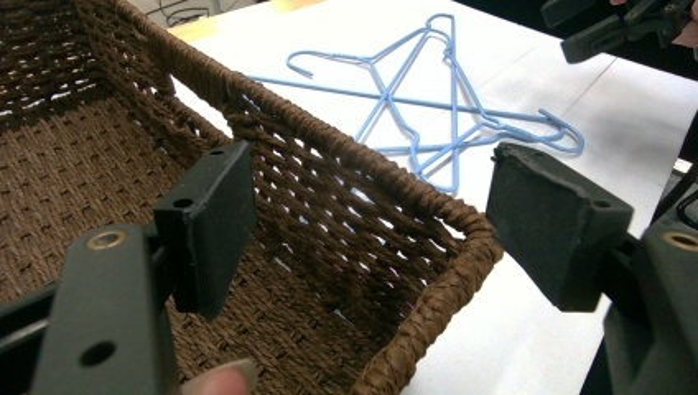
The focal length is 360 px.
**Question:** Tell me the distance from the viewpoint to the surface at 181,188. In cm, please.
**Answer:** 8.4 centimeters

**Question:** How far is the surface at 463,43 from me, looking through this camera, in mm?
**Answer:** 492 millimeters

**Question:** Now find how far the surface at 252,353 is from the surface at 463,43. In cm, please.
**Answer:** 47.2 centimeters

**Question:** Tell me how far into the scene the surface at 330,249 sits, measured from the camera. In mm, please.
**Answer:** 182 millimeters

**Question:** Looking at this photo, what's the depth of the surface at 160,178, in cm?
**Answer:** 27.3 centimeters

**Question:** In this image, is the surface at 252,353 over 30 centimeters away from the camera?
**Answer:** no

